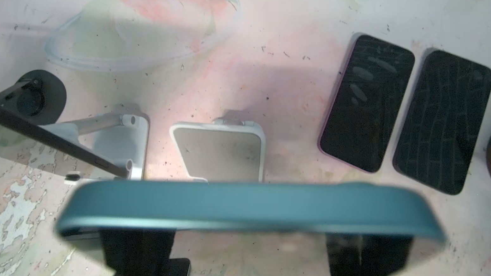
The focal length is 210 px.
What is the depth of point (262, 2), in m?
0.29
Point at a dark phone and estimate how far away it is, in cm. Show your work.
Location: (436, 143)
Edge pixels: (424, 184), (463, 58)
Apparent size = √((463 − 424)² + (184 − 58)²) = 132 px
Real size ≈ 14.8 cm
Distance = focal length × real size / apparent size = 210 × 14.8 / 132 = 23.5 cm
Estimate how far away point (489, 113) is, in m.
0.25
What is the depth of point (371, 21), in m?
0.28
